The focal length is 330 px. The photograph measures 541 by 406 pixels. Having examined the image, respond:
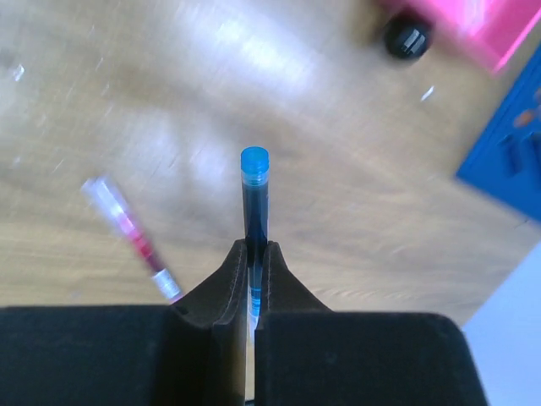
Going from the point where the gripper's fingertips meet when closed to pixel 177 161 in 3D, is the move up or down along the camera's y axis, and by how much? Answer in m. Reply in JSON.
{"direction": "up", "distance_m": 0.048}

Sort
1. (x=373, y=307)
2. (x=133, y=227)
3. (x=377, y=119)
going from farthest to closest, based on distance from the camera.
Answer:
(x=373, y=307) > (x=377, y=119) > (x=133, y=227)

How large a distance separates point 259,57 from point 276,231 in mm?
140

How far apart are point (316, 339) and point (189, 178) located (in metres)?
0.202

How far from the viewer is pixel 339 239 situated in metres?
0.327

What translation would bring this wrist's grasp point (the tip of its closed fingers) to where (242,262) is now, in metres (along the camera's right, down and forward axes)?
(-0.004, 0.000, -0.035)

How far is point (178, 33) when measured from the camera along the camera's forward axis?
0.570 feet

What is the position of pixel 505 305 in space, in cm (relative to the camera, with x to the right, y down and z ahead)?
(44.5, 18.8, 62.4)

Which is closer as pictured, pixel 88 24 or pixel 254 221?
pixel 254 221

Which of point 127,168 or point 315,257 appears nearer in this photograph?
point 127,168

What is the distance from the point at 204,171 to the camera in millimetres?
224

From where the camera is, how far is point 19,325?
0.106ft

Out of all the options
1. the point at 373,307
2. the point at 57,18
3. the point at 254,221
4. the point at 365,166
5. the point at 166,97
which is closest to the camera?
the point at 254,221

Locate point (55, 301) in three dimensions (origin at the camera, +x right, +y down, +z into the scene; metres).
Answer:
(-0.152, 0.066, 0.229)

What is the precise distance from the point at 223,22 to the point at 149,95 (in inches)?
2.26

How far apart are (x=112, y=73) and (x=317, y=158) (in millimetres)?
152

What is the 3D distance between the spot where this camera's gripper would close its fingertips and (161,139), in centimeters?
10.0

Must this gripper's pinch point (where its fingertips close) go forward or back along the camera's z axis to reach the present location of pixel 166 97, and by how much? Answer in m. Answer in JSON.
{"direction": "forward", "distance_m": 0.039}

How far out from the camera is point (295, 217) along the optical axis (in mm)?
284

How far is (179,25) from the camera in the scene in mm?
172

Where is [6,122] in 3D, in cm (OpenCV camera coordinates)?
(-13.2, -4.2, 16.3)

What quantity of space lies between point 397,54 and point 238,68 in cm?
9.8

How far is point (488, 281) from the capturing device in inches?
22.40

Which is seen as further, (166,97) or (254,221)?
(166,97)

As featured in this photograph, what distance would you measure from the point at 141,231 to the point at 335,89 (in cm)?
16.7

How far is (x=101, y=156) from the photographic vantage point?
191mm

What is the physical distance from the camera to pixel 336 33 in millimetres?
211
